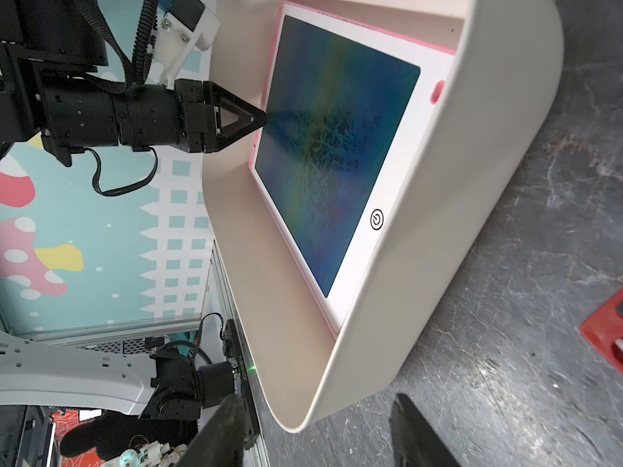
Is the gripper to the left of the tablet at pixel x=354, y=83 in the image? Yes
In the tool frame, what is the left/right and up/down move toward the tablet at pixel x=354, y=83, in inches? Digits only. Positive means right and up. (1.0, 3.5)
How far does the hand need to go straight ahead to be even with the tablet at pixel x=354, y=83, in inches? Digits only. 7.5
